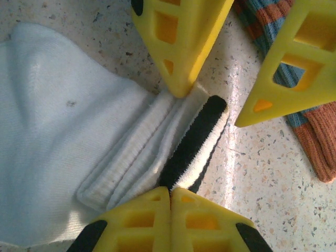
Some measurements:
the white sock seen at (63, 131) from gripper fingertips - 0.059 m
